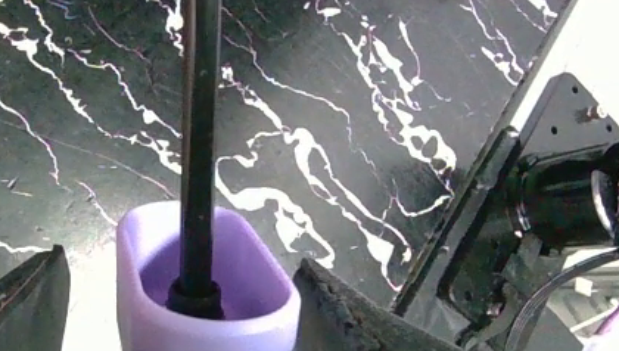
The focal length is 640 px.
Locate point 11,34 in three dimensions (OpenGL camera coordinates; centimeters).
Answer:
(-14.3, 6.9, -28.8)

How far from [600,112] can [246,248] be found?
0.419 metres

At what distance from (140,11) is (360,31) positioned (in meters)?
0.141

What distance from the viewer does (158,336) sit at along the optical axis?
103mm

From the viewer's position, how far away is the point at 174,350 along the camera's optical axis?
0.103 meters

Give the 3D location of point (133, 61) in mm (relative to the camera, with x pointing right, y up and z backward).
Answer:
(-91, 59, -320)

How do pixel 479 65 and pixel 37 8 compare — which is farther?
pixel 479 65

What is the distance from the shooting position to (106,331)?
0.290 metres

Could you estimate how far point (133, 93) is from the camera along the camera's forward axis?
0.317 meters

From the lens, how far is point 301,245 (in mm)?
356

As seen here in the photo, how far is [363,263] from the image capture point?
376 millimetres

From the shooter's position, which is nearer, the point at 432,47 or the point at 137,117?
the point at 137,117

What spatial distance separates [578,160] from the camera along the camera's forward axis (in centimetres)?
41.2

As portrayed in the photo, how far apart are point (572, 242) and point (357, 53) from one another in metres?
0.174

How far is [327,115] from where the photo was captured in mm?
381

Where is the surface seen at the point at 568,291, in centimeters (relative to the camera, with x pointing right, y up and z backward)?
(16.8, -7.8, -46.1)

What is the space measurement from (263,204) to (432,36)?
17.3cm

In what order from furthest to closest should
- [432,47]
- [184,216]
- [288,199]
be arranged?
[432,47]
[288,199]
[184,216]

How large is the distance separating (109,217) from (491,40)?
11.64 inches

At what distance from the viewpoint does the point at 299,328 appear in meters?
0.135

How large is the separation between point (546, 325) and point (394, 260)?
0.125 metres

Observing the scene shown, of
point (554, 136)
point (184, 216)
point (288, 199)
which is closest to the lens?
point (184, 216)

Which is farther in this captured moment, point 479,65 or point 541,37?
point 541,37
